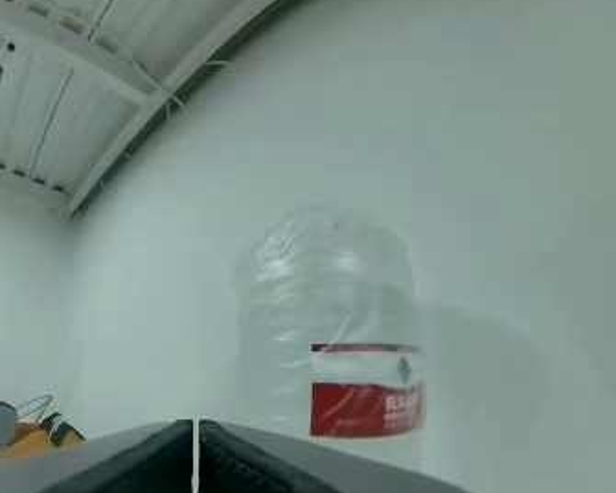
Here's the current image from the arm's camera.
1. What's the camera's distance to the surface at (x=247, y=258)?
0.409 m or so.
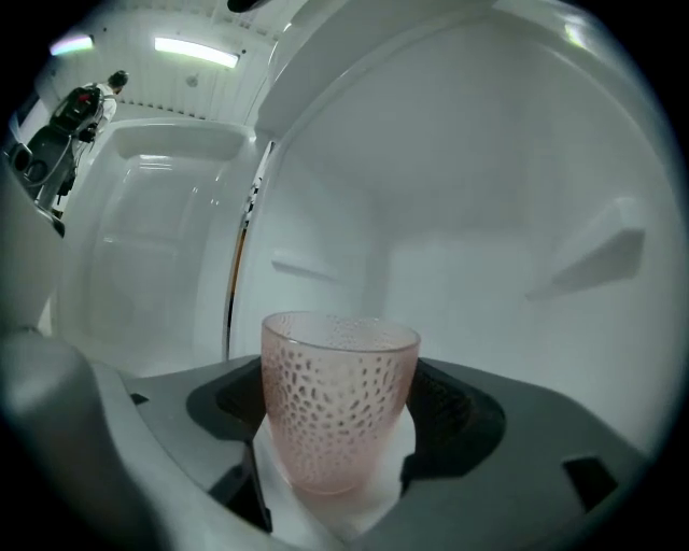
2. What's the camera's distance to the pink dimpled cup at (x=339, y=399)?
0.047 m or so.
